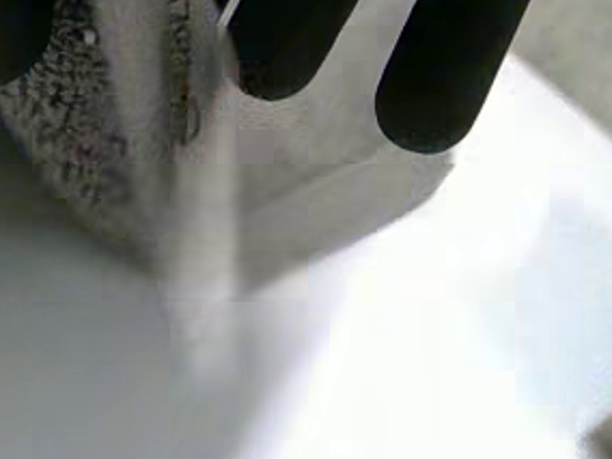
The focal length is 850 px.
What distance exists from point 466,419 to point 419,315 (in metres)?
0.03

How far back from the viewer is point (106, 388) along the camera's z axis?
0.546 feet

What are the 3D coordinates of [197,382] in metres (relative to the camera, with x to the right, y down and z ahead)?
(-0.023, 0.032, 0.182)

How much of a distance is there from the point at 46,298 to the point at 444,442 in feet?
0.34

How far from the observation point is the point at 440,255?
0.28 m

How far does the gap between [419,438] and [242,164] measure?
88mm

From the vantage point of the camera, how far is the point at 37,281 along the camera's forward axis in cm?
17.2

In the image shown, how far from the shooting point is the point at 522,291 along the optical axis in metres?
0.30

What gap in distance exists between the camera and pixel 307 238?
0.801ft

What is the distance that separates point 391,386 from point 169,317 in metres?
0.06

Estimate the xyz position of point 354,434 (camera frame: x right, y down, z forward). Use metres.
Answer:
(0.010, 0.045, 0.202)

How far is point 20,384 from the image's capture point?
155 millimetres

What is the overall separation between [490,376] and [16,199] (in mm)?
140

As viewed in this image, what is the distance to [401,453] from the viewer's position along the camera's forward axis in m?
0.21

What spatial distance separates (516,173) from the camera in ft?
1.29

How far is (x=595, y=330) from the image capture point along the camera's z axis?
1.044ft

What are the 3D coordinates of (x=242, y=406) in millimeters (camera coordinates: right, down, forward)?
(-14, 37, 186)
